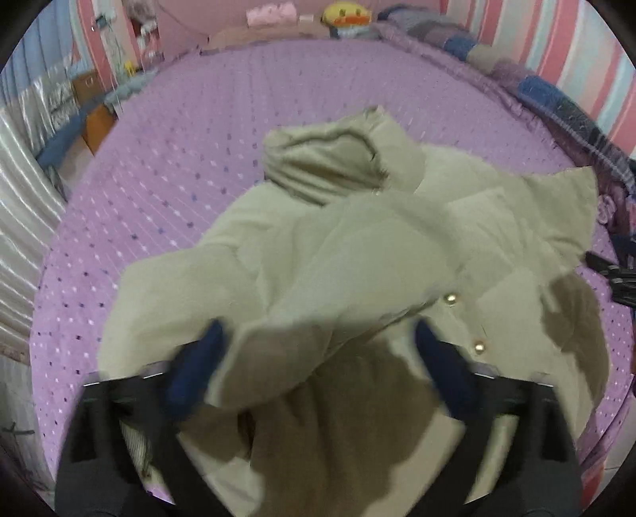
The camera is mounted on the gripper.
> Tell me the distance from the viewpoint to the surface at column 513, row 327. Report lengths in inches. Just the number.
8.2
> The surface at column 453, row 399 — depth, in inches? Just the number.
2.5
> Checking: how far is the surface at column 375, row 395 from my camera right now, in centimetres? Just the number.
17.1
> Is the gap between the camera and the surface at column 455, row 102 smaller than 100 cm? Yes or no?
Yes
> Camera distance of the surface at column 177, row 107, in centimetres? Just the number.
53.8
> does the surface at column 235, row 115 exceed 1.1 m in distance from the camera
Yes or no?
No
